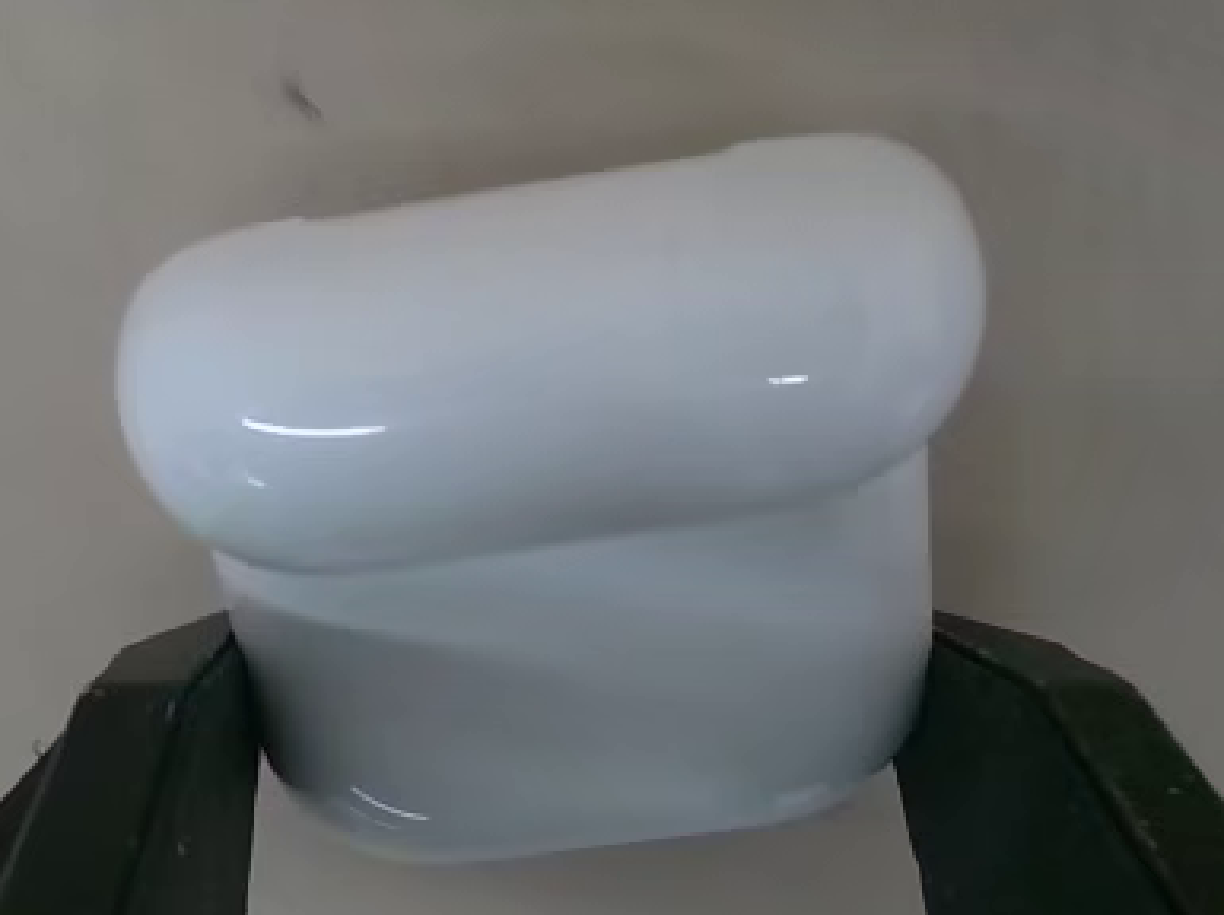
Give your best guess for how wide the white case is. A rough figure will do.
approx. 5 cm
